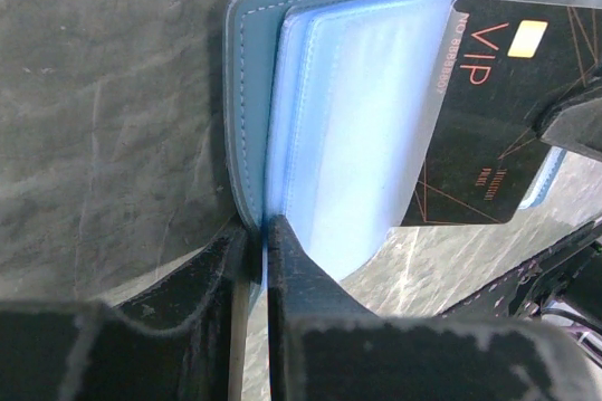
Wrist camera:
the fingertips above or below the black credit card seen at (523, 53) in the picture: below
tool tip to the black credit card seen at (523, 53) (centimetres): 9.3
